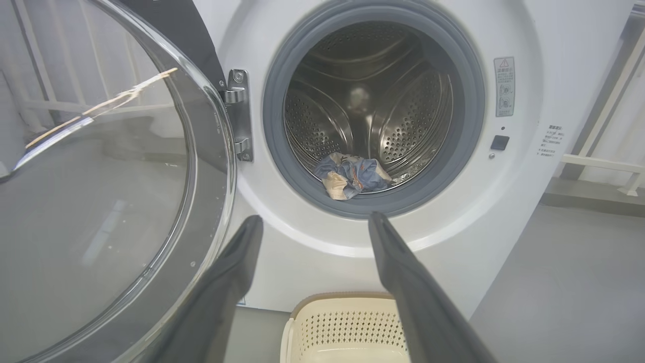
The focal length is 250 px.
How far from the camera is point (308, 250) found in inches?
18.90

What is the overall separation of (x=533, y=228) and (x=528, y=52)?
1.038m

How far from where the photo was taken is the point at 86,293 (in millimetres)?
217

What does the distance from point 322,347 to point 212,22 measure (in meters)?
0.619

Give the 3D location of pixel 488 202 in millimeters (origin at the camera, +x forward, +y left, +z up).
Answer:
(413, -277, -17)

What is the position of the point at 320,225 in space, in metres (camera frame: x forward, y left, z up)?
(0.475, 0.008, -0.063)

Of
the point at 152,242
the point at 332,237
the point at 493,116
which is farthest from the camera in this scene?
the point at 332,237

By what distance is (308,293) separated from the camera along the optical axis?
0.541 metres

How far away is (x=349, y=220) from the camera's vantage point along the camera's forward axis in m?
0.469

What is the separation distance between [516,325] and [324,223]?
1.972 ft

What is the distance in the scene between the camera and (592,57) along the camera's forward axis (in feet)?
0.987

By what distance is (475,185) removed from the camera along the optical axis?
0.415 m

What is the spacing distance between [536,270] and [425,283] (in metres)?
1.056

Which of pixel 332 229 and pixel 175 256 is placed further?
pixel 332 229

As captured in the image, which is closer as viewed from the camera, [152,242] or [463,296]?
[152,242]

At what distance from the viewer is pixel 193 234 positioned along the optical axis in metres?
0.293

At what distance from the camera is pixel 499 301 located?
69.4 centimetres

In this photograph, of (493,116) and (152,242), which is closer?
(152,242)

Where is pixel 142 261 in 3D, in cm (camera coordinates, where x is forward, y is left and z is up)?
(26.5, 20.1, -7.7)

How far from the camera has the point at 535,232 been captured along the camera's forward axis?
1.030 metres

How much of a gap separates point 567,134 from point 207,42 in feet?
1.658

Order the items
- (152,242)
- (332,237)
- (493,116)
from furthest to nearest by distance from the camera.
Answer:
1. (332,237)
2. (493,116)
3. (152,242)

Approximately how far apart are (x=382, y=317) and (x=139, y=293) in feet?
1.470
